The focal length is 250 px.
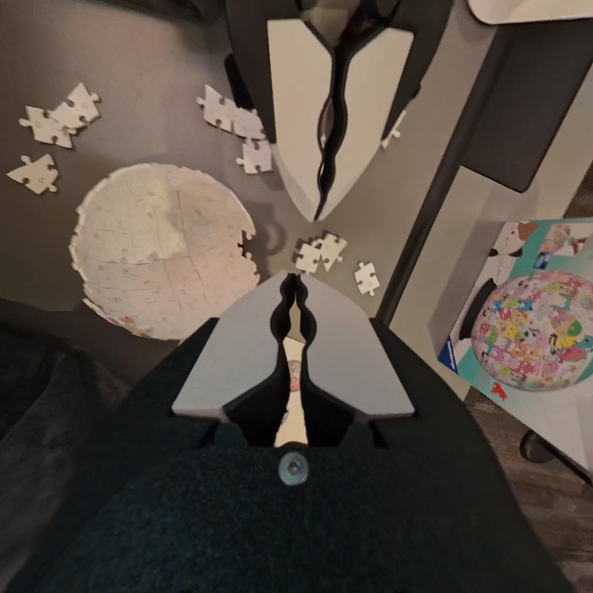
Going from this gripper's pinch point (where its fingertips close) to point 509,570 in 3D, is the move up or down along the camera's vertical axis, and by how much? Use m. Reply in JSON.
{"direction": "down", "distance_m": 0.052}

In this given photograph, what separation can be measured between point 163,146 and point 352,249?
216 millimetres

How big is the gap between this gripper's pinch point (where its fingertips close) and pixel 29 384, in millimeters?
294

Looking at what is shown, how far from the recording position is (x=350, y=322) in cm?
9.3

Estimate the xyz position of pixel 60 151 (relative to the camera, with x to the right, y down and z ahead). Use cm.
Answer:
(-21.6, -13.2, 22.7)

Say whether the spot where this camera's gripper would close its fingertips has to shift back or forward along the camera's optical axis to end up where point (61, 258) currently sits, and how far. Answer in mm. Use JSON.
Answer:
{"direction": "forward", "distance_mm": 105}

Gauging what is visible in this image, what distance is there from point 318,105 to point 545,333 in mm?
275

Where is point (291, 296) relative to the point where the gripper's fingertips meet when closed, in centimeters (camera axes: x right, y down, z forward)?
(-0.2, 1.0, -2.0)

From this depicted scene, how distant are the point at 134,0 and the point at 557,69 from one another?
41.6 cm

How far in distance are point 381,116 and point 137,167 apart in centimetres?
15.5

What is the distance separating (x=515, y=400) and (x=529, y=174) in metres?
0.26

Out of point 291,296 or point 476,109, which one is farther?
point 476,109

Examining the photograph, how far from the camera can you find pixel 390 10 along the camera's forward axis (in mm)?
98

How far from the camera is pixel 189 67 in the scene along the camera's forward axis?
0.737 feet

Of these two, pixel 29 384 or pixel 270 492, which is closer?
pixel 270 492

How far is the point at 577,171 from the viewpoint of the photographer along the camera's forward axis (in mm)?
296

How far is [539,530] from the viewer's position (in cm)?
153.1

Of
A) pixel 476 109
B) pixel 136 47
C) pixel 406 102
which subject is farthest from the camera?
pixel 476 109

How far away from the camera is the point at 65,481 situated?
0.20 metres

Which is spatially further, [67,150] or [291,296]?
[67,150]

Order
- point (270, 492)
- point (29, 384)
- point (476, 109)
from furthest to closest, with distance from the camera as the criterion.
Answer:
point (476, 109), point (29, 384), point (270, 492)

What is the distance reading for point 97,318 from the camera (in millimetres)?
267

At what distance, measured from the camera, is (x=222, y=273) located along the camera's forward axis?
0.801ft

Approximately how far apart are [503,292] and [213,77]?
0.37 metres

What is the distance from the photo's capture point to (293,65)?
10.2 centimetres

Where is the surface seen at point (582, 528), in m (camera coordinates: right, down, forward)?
(1.822, 1.479, 1.586)

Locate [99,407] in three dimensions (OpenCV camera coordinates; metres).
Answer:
(-0.223, 0.126, 0.282)
